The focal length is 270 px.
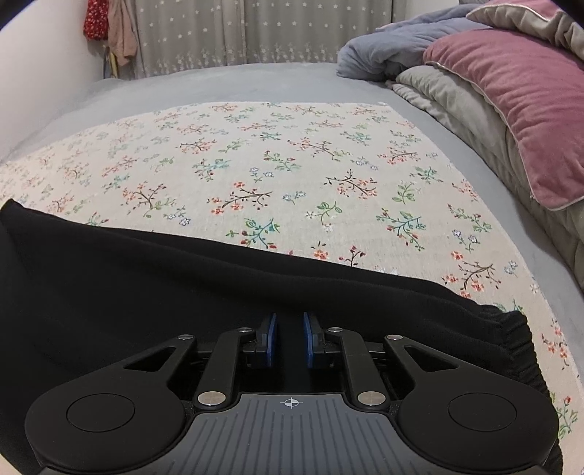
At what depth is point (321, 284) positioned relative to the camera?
0.137m

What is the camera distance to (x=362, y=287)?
13.4 centimetres

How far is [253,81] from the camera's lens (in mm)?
678

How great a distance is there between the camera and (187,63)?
1690 millimetres

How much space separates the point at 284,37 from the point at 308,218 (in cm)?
215.0

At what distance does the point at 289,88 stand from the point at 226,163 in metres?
0.426

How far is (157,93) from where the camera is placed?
0.657 meters

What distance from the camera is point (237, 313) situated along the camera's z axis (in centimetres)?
13.6

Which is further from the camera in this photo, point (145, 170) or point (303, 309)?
point (145, 170)

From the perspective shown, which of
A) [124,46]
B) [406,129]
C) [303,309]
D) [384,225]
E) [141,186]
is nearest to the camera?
[303,309]

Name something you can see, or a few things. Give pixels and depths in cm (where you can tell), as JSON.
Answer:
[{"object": "grey bed sheet", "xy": [219, 80], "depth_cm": 71.8}, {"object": "pink pillow", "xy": [511, 91]}, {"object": "blue duvet", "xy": [394, 47], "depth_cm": 55.0}, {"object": "elastic waistband", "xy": [511, 335]}, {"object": "floral cloth", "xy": [292, 164], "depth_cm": 29.0}, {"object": "pants", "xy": [182, 284], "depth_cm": 14.5}]

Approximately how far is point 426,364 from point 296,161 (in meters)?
0.265

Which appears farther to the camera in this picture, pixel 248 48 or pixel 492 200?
pixel 248 48

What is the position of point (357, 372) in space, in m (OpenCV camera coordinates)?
(0.018, 0.032, 0.068)

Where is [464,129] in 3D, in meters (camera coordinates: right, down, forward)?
(0.299, -0.215, 0.376)

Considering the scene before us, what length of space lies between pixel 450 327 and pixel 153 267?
0.556ft

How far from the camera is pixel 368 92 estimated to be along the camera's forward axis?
596 millimetres

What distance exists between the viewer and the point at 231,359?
0.075 metres
